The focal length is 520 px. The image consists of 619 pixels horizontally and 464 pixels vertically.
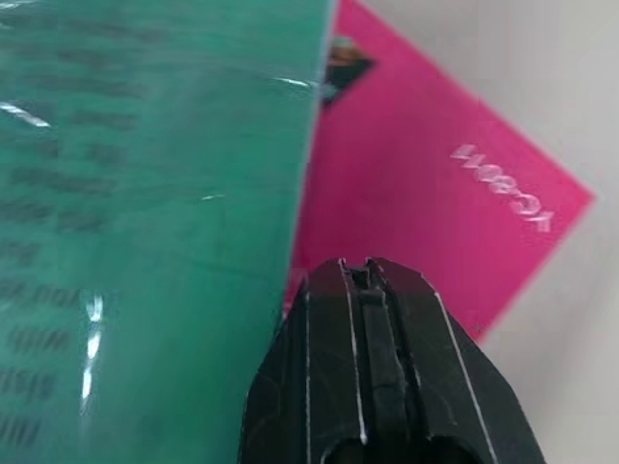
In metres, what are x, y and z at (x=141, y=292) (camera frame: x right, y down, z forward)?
(-0.032, 0.012, 0.099)

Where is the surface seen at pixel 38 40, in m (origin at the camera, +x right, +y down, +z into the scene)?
(-0.062, -0.044, 0.116)

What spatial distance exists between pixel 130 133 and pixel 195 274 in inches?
1.35

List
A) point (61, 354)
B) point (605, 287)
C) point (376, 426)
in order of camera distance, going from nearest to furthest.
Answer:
point (376, 426) → point (61, 354) → point (605, 287)

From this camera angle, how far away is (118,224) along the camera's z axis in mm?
103

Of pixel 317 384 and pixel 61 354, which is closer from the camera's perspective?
pixel 317 384

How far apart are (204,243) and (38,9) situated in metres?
0.070

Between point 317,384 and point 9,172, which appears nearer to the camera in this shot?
point 317,384

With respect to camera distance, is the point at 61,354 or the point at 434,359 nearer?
the point at 434,359

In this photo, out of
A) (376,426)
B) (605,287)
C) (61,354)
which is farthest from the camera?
(605,287)

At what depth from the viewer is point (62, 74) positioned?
11.3cm

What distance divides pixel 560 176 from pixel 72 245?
11.5cm

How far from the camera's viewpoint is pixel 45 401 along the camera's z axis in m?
0.089

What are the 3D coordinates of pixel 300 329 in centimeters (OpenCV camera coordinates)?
(-0.1, 1.3, 7.1)

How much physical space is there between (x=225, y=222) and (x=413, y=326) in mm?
49

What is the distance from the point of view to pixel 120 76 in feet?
0.373

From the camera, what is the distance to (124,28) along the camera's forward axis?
0.118 metres

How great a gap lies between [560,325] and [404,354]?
7.8cm

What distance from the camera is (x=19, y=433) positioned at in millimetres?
87

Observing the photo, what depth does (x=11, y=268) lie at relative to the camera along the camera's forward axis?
0.096 metres

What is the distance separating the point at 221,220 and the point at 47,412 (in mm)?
46

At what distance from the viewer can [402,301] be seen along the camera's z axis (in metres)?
0.073

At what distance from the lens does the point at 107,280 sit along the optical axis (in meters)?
0.099
